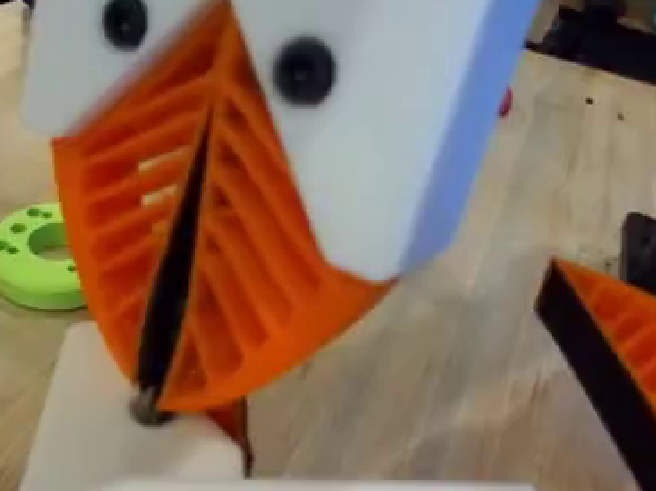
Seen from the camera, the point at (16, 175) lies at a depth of 0.467 m.
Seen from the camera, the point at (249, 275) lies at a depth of 0.141 m.
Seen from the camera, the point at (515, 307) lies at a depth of 0.471 m.
